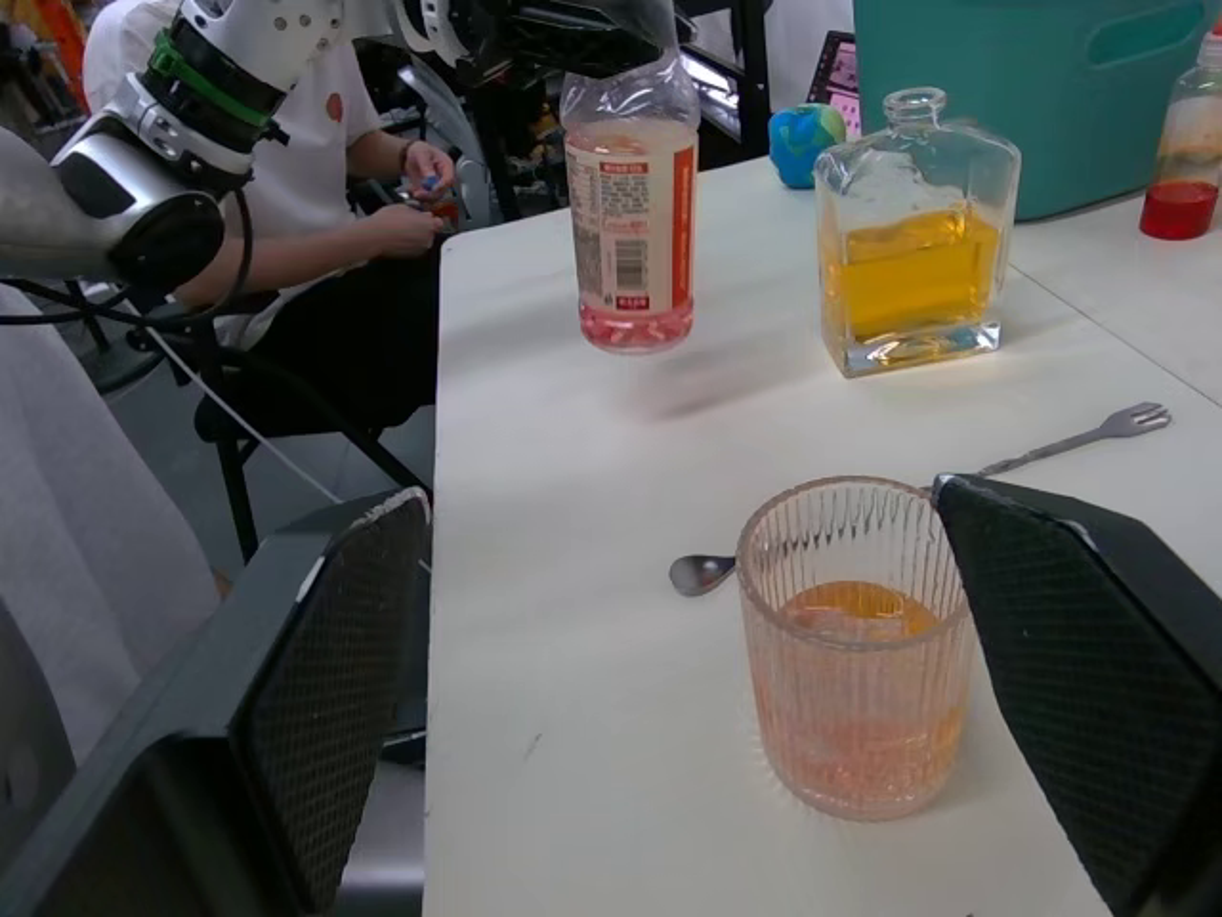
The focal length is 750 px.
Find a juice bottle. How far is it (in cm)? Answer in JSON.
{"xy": [631, 123], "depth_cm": 34.3}
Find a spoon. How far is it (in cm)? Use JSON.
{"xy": [697, 574], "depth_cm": 33.5}
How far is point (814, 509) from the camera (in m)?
0.243
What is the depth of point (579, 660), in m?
0.311
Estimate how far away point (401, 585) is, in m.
0.091
